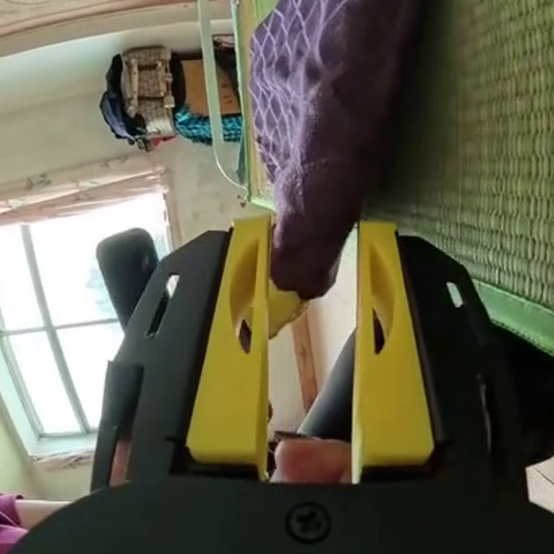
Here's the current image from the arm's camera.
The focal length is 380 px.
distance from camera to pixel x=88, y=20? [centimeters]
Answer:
Roughly 271.9 cm.
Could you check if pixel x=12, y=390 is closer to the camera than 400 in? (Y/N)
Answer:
Y
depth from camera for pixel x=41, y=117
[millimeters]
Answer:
It's about 4321 mm away.
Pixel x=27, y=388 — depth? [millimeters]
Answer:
It's about 5904 mm away.
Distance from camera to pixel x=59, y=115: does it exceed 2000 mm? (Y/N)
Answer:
Y
